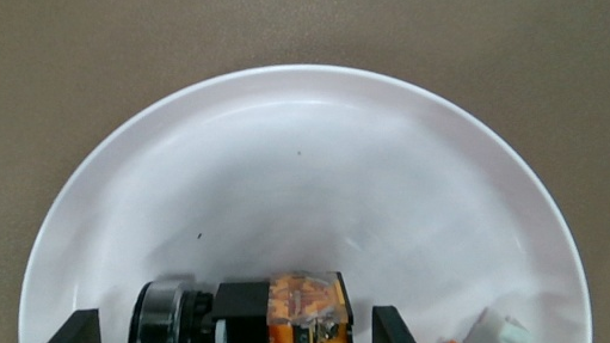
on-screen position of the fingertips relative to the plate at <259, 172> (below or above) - below
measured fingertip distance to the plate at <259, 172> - 0.05 metres
